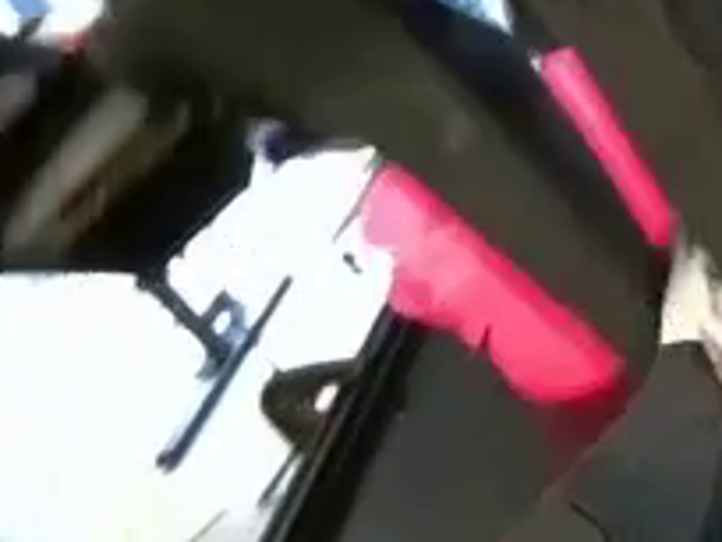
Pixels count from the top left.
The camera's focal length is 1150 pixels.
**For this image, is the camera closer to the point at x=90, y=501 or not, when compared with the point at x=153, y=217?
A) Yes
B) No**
B)

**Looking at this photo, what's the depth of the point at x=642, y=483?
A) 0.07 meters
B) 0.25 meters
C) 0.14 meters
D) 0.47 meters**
A)

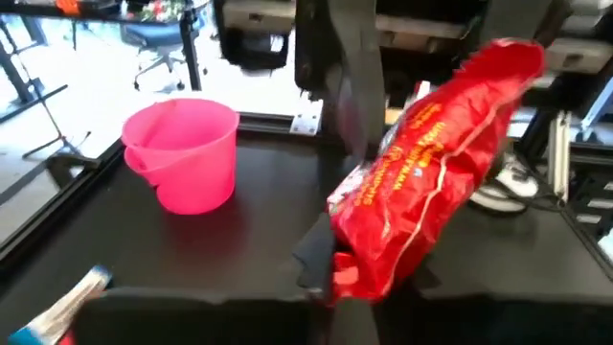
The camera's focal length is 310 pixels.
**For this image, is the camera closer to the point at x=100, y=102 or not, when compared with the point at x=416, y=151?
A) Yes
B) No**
B)

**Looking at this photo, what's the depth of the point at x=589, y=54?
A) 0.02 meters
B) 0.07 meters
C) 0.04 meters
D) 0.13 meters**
D)

